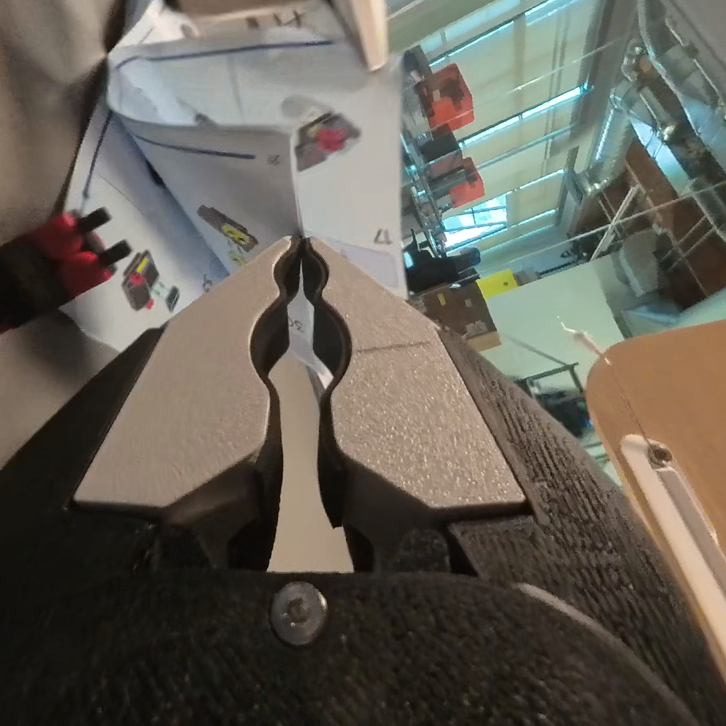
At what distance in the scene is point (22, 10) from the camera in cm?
13.4

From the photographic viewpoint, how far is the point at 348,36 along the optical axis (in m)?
0.142

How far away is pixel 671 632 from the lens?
63mm

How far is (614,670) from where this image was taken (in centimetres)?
5.5

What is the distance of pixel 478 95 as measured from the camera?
4627mm

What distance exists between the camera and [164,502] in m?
0.066

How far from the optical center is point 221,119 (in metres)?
0.163

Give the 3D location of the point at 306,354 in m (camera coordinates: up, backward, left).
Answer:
(0.005, -0.186, 0.024)

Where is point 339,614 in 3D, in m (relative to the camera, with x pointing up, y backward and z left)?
(-0.026, -0.056, 0.003)

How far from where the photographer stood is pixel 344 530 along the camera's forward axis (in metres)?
0.264

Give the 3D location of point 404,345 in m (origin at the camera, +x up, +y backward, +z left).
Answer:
(0.004, -0.095, -0.007)

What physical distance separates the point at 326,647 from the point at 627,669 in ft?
0.097

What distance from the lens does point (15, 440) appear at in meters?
0.103
